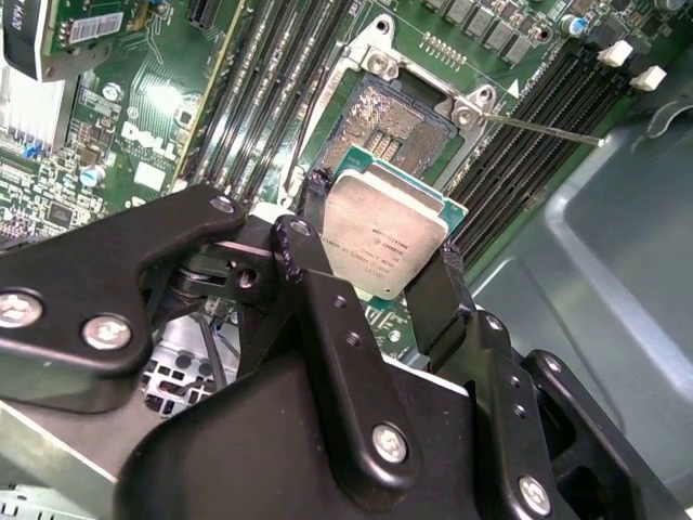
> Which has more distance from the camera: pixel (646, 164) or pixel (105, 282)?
pixel (646, 164)
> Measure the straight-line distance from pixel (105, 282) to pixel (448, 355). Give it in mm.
90
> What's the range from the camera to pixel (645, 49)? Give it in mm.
180
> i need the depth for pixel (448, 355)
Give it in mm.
122
